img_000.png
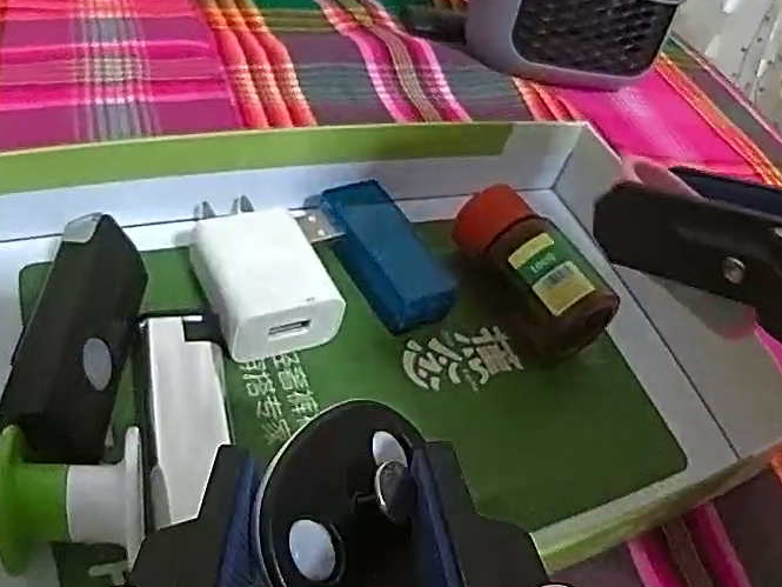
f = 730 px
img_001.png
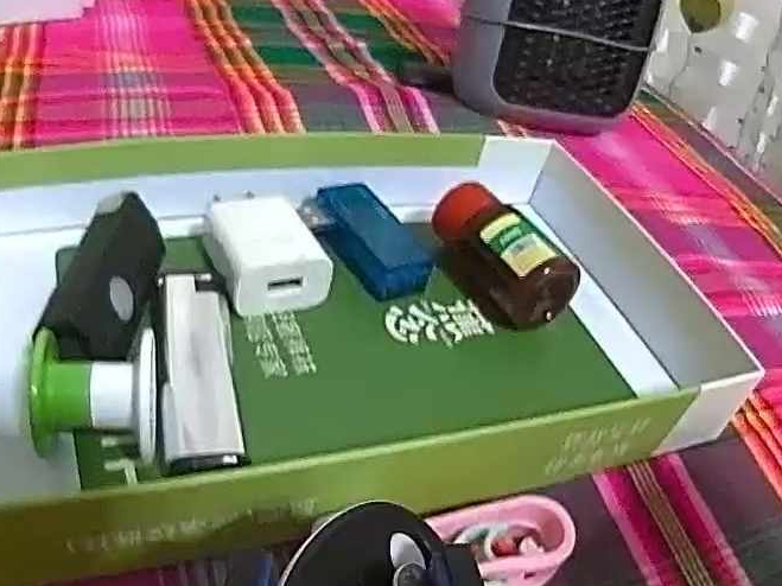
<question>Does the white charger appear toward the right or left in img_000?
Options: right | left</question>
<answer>left</answer>
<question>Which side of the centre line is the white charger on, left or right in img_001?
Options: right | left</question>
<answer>left</answer>
